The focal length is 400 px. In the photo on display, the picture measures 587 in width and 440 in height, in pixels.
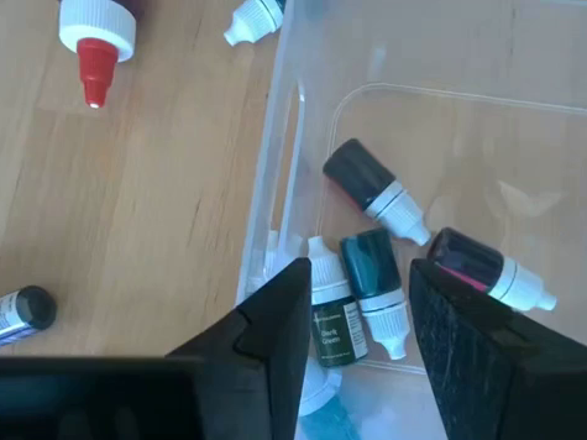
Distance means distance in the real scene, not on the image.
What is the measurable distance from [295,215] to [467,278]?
2.85 inches

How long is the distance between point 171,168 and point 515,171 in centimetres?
14.8

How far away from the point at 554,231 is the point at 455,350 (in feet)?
0.368

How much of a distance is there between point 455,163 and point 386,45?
0.201 feet

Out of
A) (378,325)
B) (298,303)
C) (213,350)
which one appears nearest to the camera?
(213,350)

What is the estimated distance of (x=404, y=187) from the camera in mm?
167

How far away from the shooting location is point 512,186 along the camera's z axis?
163 mm

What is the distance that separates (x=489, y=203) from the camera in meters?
0.163

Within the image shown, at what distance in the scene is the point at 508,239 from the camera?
0.160 metres

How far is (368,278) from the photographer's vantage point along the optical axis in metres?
0.144

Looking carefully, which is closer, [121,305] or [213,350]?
[213,350]

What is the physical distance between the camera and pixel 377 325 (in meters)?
0.143

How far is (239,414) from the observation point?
4.7 cm

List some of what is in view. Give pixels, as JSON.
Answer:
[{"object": "clear box", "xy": [570, 184]}]

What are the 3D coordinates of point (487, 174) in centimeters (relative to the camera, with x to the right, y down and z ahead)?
(8.2, -1.9, 16.4)

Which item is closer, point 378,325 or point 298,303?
point 298,303

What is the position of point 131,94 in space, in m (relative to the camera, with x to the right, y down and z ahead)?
(-0.072, -0.056, 0.185)

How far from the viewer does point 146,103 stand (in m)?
0.184
